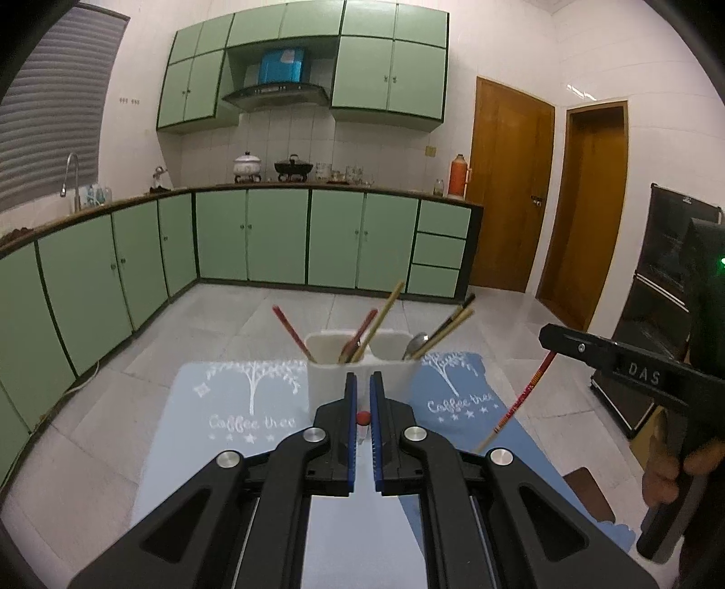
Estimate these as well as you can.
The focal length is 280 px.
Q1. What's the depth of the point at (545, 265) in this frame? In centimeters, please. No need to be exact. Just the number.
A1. 229

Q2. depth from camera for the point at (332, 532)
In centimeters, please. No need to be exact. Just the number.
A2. 23

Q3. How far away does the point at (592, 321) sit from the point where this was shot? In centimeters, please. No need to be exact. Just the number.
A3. 161

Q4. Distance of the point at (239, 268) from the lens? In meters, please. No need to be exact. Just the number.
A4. 1.97

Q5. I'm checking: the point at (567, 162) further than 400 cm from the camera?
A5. No.

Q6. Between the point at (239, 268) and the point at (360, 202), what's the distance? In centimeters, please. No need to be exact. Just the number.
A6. 104

